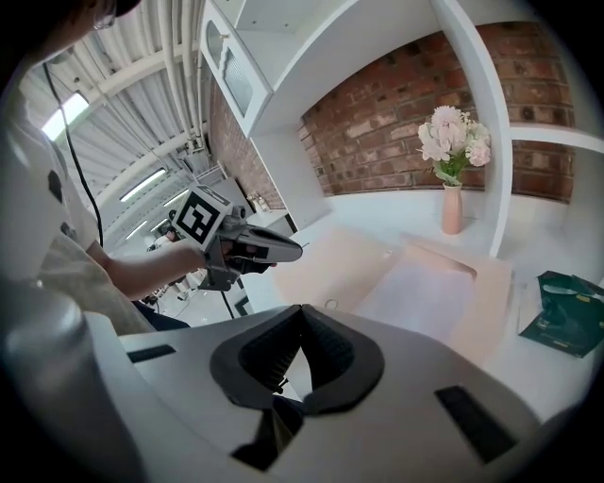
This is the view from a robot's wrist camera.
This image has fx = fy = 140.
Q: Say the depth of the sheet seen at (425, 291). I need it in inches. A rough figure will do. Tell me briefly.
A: Along the camera's viewing axis, the sheet seen at (425, 291) is 8 in out.
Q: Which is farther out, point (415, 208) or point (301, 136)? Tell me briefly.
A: Ranking point (415, 208) and point (301, 136) by depth, the farther comes out as point (301, 136).
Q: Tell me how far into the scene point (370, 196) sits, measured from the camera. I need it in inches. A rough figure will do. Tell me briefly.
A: The depth of point (370, 196) is 21 in.
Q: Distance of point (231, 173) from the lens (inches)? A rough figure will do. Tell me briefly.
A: The camera sees point (231, 173) at a depth of 96 in.
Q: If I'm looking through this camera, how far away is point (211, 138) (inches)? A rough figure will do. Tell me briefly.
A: The camera is separated from point (211, 138) by 89 in.
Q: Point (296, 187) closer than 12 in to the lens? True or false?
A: false
